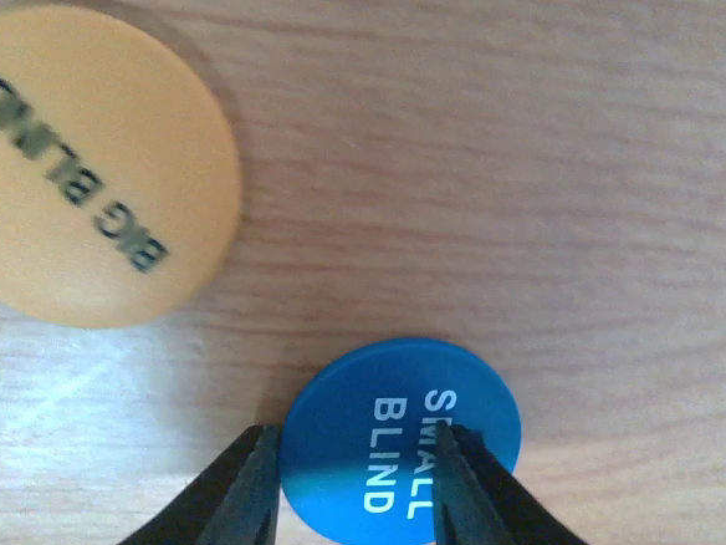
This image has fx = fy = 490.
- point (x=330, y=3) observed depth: 0.074m
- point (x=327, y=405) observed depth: 0.089m
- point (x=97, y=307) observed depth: 0.080m
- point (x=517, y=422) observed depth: 0.097m
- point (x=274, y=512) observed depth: 0.092m
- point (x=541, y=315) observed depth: 0.095m
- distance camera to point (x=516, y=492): 0.065m
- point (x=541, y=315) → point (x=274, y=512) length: 0.064m
